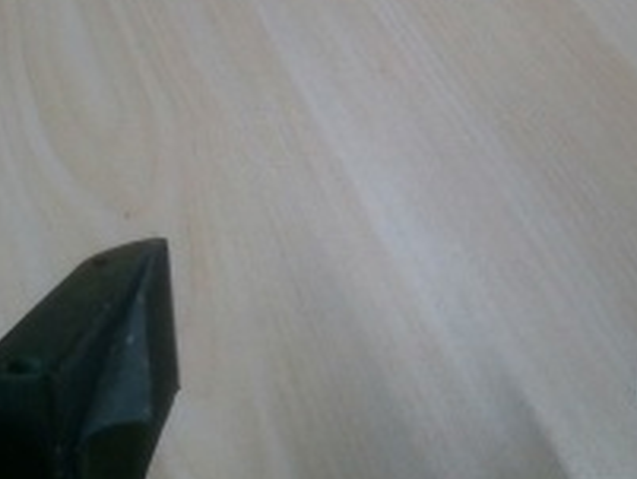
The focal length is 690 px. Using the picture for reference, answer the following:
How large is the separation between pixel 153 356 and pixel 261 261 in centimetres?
6.6

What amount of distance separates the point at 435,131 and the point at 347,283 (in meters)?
0.046

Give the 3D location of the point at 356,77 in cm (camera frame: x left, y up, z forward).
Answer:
(-1.0, 4.1, 17.4)

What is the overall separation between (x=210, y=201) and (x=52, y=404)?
0.319ft

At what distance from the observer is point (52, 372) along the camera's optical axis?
64 millimetres

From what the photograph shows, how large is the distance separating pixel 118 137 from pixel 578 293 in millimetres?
112

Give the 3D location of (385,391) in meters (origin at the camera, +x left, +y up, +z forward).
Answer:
(-0.013, -0.030, 0.136)

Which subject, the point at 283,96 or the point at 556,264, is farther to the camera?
the point at 283,96

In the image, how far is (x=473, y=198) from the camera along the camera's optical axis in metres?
0.156

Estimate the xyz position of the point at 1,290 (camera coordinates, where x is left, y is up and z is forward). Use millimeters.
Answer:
(67, -11, 150)

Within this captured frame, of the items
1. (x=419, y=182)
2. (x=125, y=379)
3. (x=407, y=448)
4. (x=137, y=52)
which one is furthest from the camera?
(x=137, y=52)

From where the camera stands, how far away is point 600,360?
136 mm

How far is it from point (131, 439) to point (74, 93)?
121 millimetres

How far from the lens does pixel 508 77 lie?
172 mm

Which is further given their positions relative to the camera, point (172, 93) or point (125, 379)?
point (172, 93)

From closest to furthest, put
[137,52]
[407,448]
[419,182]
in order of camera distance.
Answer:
[407,448], [419,182], [137,52]

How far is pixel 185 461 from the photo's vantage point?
131 mm

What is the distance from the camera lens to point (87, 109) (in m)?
0.172

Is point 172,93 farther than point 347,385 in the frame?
Yes

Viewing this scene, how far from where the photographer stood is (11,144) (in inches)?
6.62

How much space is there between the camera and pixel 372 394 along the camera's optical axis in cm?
13.5

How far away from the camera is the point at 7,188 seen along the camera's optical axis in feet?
0.531

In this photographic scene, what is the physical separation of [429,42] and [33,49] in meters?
0.103
